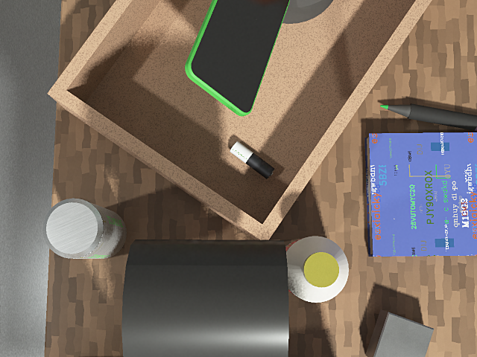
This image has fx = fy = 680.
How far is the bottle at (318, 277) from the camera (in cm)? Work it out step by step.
Actual size ≈ 5.9 cm
Edge pixels: (315, 236), (320, 301)
Apparent size = sqrt((320 - 315)^2 + (301 - 236)^2) = 65 px
Depth = focal length * actual size / apparent size = 680 * 5.9 / 65 = 61.7 cm
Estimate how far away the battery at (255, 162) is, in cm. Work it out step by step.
Actual size ≈ 5.1 cm
Edge pixels: (233, 145), (271, 174)
Apparent size = sqrt((271 - 233)^2 + (174 - 145)^2) = 48 px
Depth = focal length * actual size / apparent size = 680 * 5.1 / 48 = 72.2 cm
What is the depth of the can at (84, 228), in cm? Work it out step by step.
Actual size ≈ 5.0 cm
Edge pixels: (84, 201), (84, 258)
Apparent size = 258 - 201 = 57 px
Depth = focal length * actual size / apparent size = 680 * 5.0 / 57 = 59.6 cm
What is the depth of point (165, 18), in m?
0.752
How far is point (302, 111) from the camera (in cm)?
73.9
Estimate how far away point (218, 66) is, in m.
0.617
